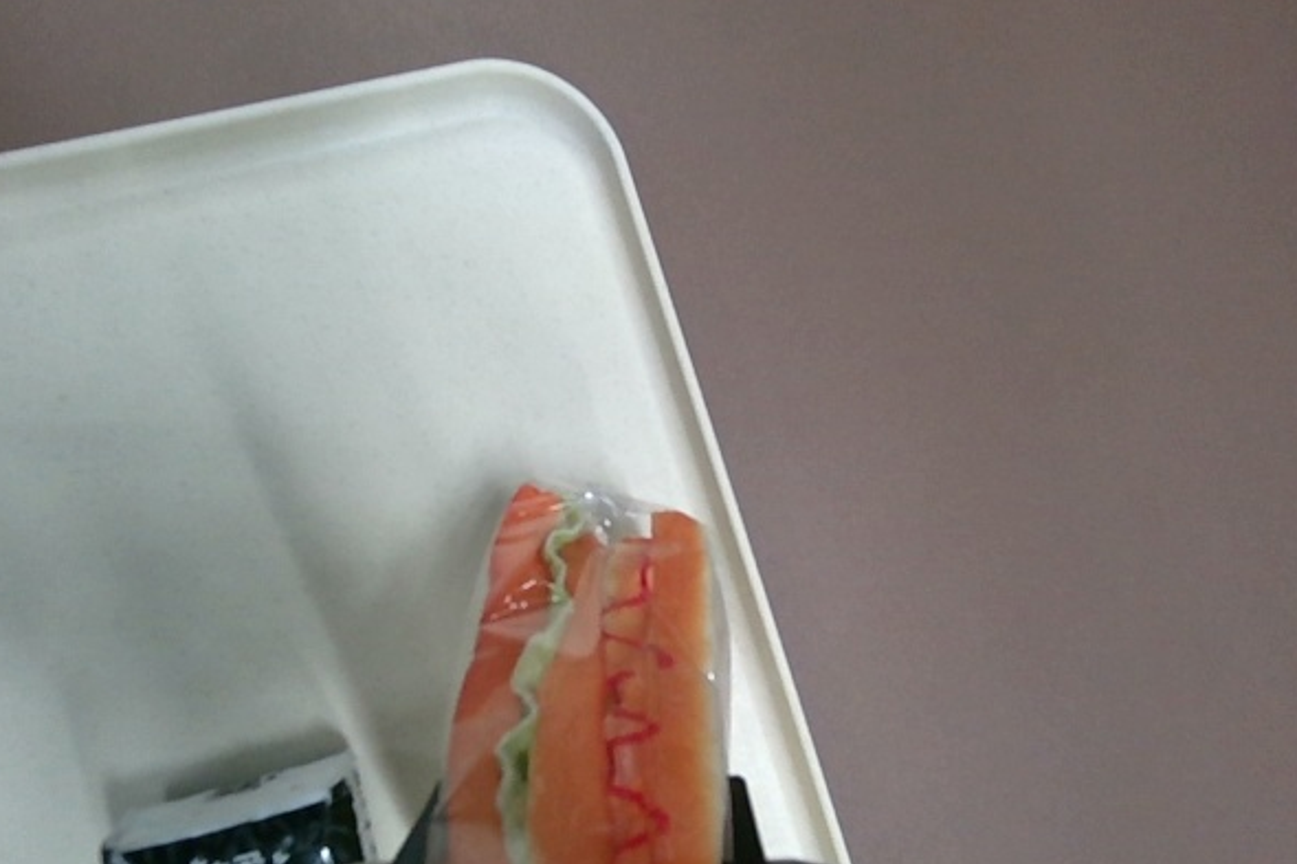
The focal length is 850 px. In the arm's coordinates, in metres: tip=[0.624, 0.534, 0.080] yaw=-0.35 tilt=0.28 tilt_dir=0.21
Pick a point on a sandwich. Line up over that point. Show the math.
Sandwich: pixel (588, 720)
Going straight down, the gripper lands at: (598, 812)
Error right in the picture ≈ -0.005 m
Error up in the picture ≈ 0.023 m
Picture right, in the arm's axes = (cos(yaw), sin(yaw)) = (cos(-0.35), sin(-0.35)) = (0.939, -0.343)
Picture up, in the arm's axes = (-sin(yaw), cos(yaw)) = (0.343, 0.939)
Move = error right * picture right + error up * picture up = -0.005 * (0.939, -0.343) + 0.023 * (0.343, 0.939) = (0.003, 0.023) m
Target = tip + move = (0.624, 0.534) + (0.003, 0.023) = (0.627, 0.557) m
Distance to move = sqrt(0.003^2 + 0.023^2) = 0.023 m
Lined up to begin with (within 0.02 m)? 0.023 >= 0.02, so no
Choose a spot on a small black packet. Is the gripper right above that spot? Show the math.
Small black packet: pixel (236, 862)
Going straight down, the gripper lands at: (598, 812)
Error right in the picture ≈ -0.074 m
Error up in the picture ≈ -0.022 m
Picture right, in the arm's axes = (cos(yaw), sin(yaw)) = (cos(-0.35), sin(-0.35)) = (0.939, -0.343)
Picture up, in the arm's axes = (-sin(yaw), cos(yaw)) = (0.343, 0.939)
Move = error right * picture right + error up * picture up = -0.074 * (0.939, -0.343) + (-0.022) * (0.343, 0.939) = (-0.077, 0.005) m
Target = tip + move = (0.624, 0.534) + (-0.077, 0.005) = (0.547, 0.539) m
Distance to move = sqrt((-0.077)^2 + 0.005^2) = 0.077 m
Lined up (within 0.02 m)? 0.077 >= 0.02, so no
